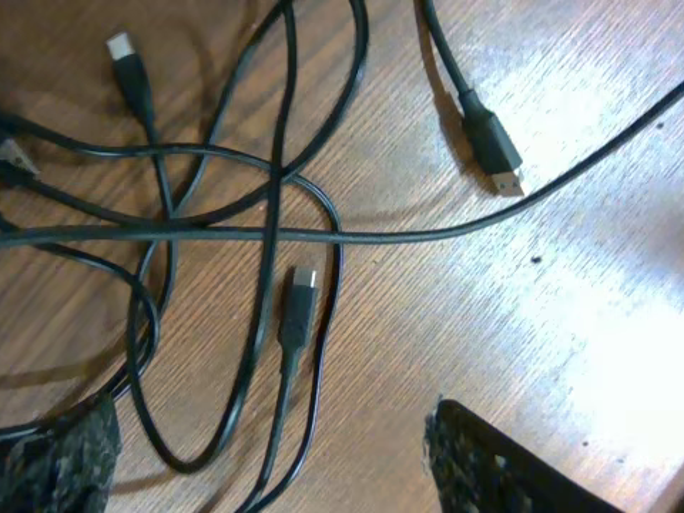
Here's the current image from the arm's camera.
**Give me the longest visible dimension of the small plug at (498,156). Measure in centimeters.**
approx. 5.2 cm

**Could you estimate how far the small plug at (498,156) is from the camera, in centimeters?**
approx. 18.9 cm

